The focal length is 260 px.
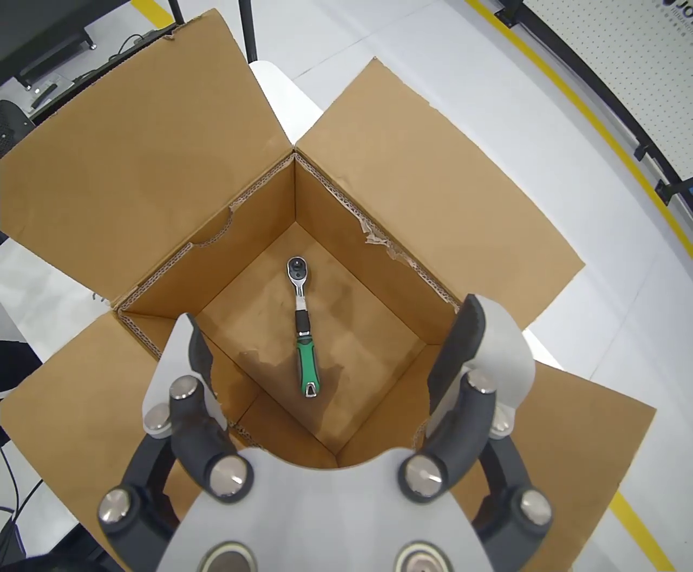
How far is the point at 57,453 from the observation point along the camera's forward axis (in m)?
0.174

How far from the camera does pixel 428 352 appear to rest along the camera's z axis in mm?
388

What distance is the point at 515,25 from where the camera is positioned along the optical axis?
4.887 feet

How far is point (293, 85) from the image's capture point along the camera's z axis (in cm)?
45.8

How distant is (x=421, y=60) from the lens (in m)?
1.335

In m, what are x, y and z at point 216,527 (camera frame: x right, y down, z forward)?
(-0.024, 0.046, 0.050)

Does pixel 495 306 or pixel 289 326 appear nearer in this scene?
pixel 495 306

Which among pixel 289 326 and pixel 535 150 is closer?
pixel 289 326

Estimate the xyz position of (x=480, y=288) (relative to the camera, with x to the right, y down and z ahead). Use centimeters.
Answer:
(14.2, 0.0, 26.1)

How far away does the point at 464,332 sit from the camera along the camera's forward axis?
91 mm

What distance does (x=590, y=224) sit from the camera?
4.298 ft

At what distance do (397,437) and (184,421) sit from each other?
0.268 meters

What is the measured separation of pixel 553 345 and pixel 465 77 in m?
1.479

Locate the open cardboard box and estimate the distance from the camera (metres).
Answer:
(351,259), 0.376 metres

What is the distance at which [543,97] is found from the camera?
1408 mm

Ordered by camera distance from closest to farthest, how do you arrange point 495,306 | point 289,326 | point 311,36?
1. point 495,306
2. point 289,326
3. point 311,36

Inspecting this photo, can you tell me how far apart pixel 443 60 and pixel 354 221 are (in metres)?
1.713

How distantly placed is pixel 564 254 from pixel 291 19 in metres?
1.791
